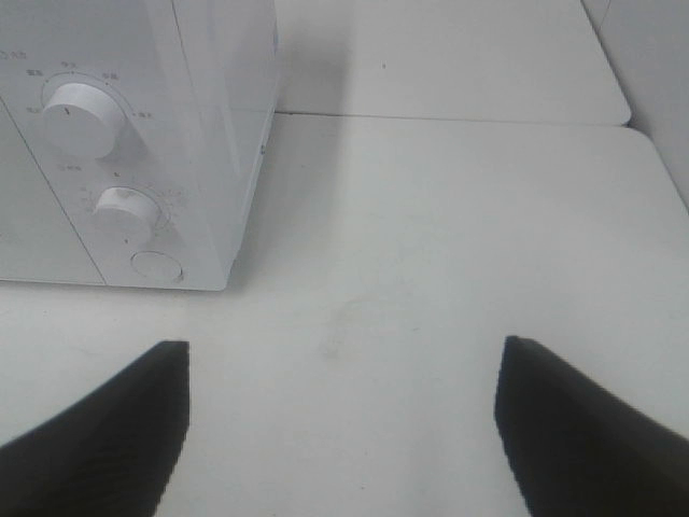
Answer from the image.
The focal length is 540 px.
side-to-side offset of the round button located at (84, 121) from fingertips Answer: Roughly 12.7 cm left.
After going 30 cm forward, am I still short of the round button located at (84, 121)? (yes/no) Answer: no
